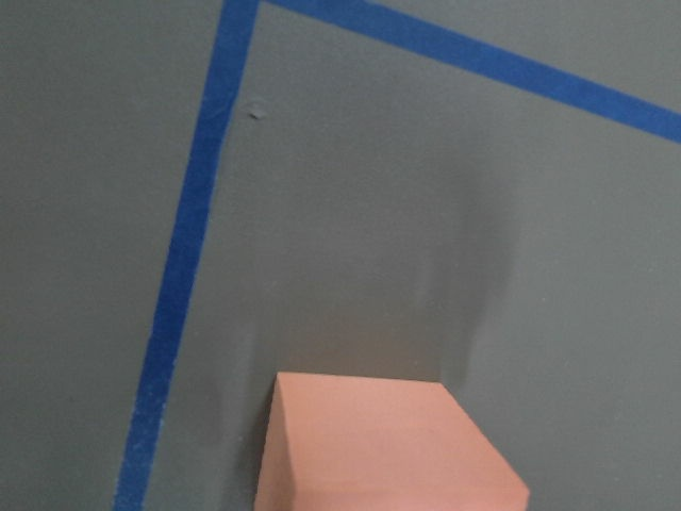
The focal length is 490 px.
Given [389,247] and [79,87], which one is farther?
[389,247]

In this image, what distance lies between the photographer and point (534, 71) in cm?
16.7

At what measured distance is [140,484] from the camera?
0.559ft

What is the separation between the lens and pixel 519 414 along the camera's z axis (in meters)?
0.198

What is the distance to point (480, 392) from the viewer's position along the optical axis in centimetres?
19.1

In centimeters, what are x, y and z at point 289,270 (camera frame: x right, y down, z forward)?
(-1.7, 0.6, 16.5)

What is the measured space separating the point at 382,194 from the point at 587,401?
12.7cm

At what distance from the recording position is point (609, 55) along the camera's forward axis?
17.1 centimetres

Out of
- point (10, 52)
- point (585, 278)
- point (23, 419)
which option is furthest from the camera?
point (585, 278)

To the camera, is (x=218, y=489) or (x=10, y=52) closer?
(x=10, y=52)

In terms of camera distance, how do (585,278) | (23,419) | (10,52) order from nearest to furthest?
(10,52), (23,419), (585,278)

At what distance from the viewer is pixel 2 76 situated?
135mm

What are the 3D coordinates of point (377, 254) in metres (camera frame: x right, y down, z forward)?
(0.013, 0.000, 0.170)

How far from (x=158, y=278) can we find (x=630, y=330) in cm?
18.4

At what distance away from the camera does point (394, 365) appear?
0.593 feet

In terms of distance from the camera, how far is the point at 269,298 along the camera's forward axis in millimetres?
165

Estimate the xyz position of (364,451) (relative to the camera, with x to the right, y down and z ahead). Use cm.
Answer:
(0.6, 5.4, 13.3)

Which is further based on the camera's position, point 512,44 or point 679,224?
point 679,224

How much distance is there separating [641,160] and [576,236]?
0.037 m

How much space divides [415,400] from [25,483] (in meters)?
0.133

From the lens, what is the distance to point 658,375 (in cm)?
20.9

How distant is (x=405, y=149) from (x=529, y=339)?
0.089m

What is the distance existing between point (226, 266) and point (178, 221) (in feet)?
0.067
